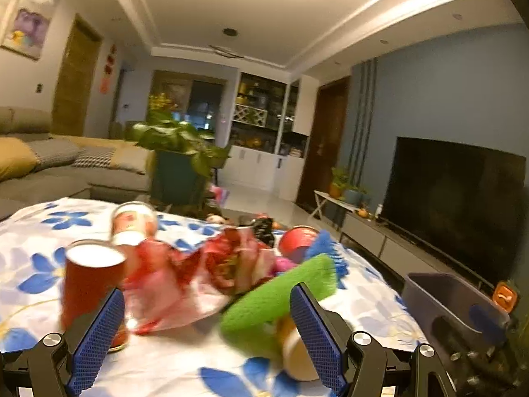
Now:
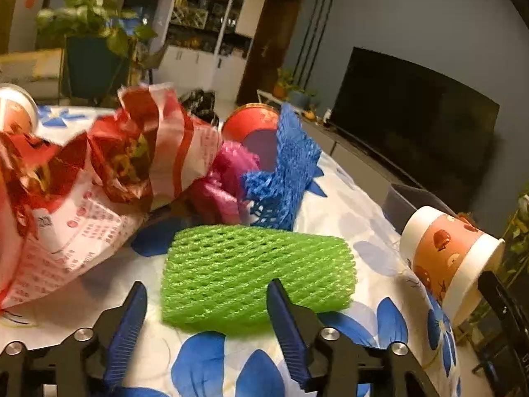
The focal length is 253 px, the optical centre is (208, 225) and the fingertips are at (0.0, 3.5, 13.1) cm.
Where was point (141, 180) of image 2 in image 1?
[232, 278]
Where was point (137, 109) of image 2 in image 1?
[230, 238]
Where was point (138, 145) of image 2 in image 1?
[232, 259]
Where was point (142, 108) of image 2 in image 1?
[233, 238]
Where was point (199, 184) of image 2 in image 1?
[261, 281]
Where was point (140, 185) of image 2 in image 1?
[231, 280]
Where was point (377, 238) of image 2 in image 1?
[378, 314]
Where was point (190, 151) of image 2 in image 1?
[258, 263]
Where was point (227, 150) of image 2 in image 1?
[279, 261]
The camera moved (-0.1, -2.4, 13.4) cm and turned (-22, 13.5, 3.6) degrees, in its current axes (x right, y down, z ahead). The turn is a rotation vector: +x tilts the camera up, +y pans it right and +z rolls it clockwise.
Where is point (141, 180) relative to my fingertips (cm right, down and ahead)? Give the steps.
Same point in image 1: (232, 278)
Lens distortion: small
Without the rotation = (232, 278) rotated by (22, -13.5, -3.6) degrees = (172, 180)
Shift in x = 172 - 141 = 31 px
Pixels from centre = 172 - 208 = -36 px
Depth = (focal length * move right - pixels from centre * move ahead) / shift = (253 * (-0.1) - (-36) * 13.4) / 31 = (-25.3 - (-482.4)) / 31 = 457.1 / 31 = 14.7 cm
Right of the camera = (x - centre x) * depth / focal length = (141 - 208) * 14.7 / 253 = -3.9 cm
Down from the camera = (y - centre y) * depth / focal length = (180 - 225) * 14.7 / 253 = -2.6 cm
Offset = (right, down, depth) - fingertips = (-3.9, -2.6, 14.7) - (0.0, 3.5, 13.1) = (-3.9, -6.1, 1.6) cm
Between the fingers? no
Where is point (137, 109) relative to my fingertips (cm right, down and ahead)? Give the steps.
Same point in image 1: (230, 238)
Lens distortion: too large to triangulate
Depth: about 13.9 cm
Right of the camera: about -4.4 cm
Down from the camera: about -7.1 cm
Offset = (right, down, depth) - fingertips = (-4.4, -7.1, 13.9) - (0.0, 3.5, 13.1) = (-4.4, -10.6, 0.8) cm
Between the fingers? no
